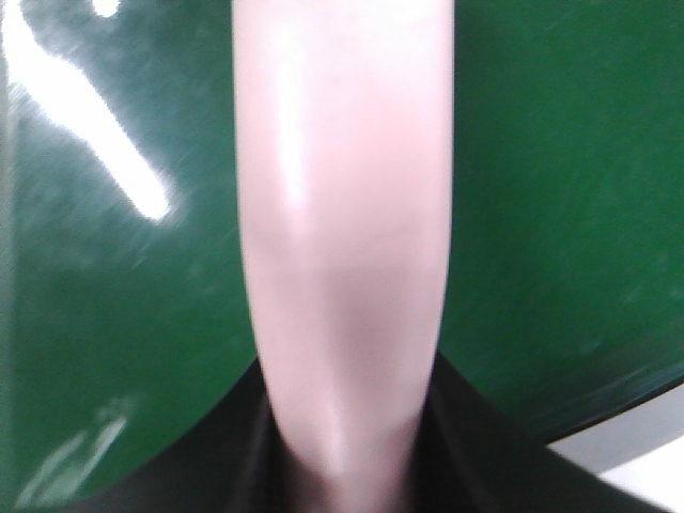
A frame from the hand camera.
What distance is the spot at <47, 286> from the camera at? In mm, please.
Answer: 239
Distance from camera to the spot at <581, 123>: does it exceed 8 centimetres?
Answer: Yes.
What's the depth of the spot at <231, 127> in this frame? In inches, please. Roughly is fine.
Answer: 8
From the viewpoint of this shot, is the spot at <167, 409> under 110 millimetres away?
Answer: No.
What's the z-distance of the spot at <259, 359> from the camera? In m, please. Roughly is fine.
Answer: 0.10
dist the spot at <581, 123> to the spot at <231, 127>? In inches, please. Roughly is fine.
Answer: 5
